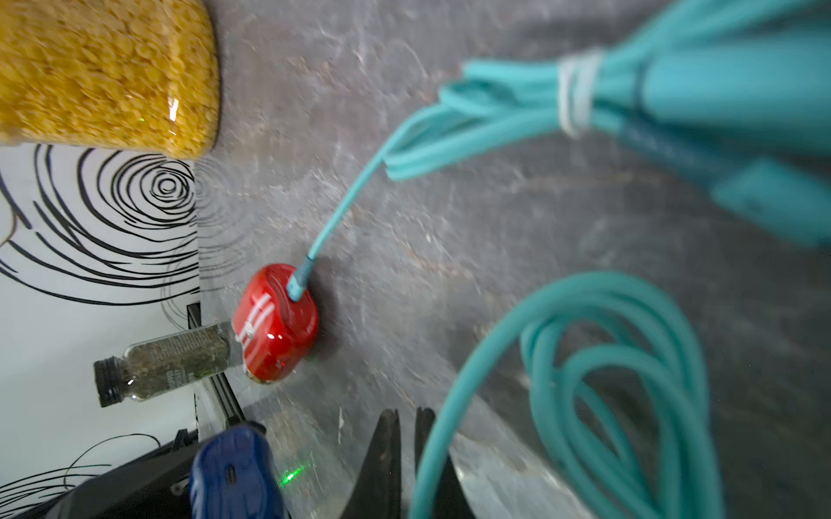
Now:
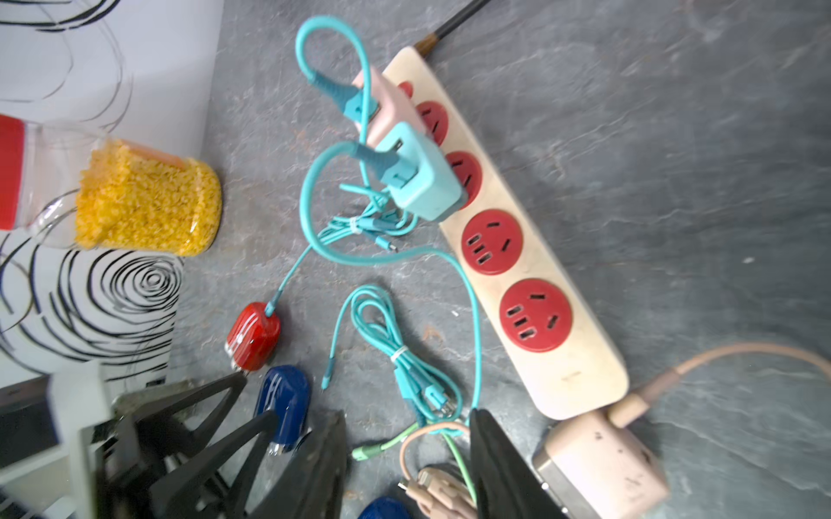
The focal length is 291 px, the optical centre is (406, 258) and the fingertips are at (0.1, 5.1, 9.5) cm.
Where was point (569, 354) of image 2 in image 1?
out of view
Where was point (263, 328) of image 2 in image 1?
[286, 325]
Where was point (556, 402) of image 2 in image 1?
out of view
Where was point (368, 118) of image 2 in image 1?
out of view
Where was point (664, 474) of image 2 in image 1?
out of view
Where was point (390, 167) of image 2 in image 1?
out of view
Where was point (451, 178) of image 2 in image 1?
out of view
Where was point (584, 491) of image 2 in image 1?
out of view
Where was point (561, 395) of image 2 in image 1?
out of view
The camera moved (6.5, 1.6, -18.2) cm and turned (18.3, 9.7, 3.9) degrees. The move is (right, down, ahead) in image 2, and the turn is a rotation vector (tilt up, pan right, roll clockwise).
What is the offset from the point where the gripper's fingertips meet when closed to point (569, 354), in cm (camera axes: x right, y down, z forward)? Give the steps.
In image 1: out of view, so can't triangulate
Depth ~ 14.8 cm
Right of the camera ~ 8.3 cm
Down from the camera ~ 4.5 cm
Offset = (right, down, depth) - fingertips = (8.3, 4.5, 14.8) - (0.1, 5.1, 9.5) = (8.2, -0.6, 5.3) cm
If I closed now, would that point be between the fingertips? no
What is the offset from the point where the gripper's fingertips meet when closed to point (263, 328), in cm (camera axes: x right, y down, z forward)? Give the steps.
In image 1: (286, 325)
Lens distortion: small
Corrected for the turn = (286, 325) rotated by (-18.3, -9.7, -3.9) degrees = (208, 461)
Parallax in y = 461 - 328 = 133 px
Pixels from centre = 461 - 258 = 203 px
Depth = (focal length * move down - pixels from centre * move ahead) / parallax = (291 * 1.6 - 203 * (-18.2)) / 133 = (465.6 - (-3694.6)) / 133 = 4160.2 / 133 = 31.3 cm
Right of the camera ~ -15.3 cm
Down from the camera ~ 7.1 cm
Offset = (right, down, depth) - fingertips = (-15.3, 7.1, 31.3) - (0.1, 5.1, 9.5) = (-15.4, 2.0, 21.8) cm
If I closed now, would that point be between the fingertips? no
